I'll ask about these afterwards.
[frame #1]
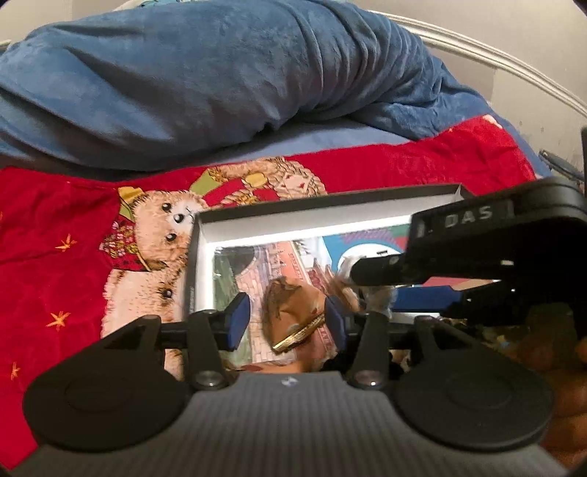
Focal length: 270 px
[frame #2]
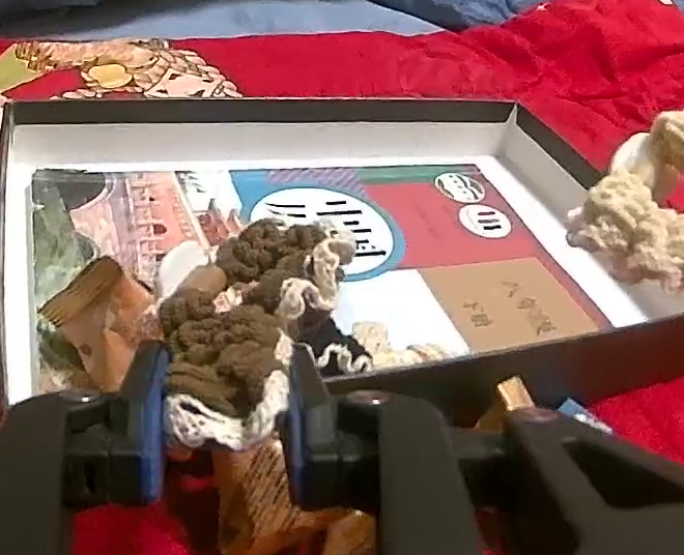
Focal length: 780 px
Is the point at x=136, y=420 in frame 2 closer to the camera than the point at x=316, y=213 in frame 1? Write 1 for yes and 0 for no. 1
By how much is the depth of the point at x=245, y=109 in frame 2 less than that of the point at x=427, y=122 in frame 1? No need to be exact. 4in
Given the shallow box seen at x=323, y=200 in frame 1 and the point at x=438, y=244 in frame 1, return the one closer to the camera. The point at x=438, y=244 in frame 1
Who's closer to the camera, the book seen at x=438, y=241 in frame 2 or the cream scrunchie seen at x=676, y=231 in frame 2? The cream scrunchie
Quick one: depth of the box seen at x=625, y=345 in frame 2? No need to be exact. Around 12in
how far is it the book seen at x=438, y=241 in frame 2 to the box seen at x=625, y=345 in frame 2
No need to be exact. Around 5in
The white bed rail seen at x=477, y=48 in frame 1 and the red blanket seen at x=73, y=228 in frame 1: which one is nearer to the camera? The red blanket
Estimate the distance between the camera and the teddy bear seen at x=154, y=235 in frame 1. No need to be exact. Around 11in
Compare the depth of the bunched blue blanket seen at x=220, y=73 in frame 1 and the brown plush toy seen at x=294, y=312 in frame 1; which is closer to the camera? The brown plush toy
